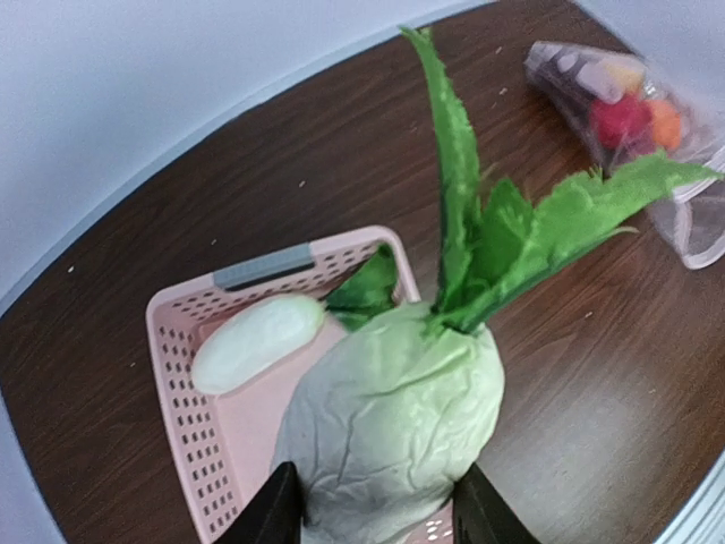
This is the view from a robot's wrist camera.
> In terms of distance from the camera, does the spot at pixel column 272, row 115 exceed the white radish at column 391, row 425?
Yep
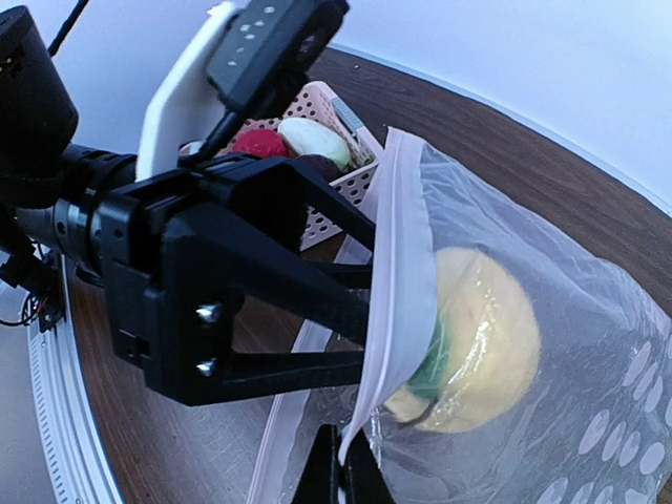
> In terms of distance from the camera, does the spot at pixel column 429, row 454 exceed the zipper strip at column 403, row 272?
Yep
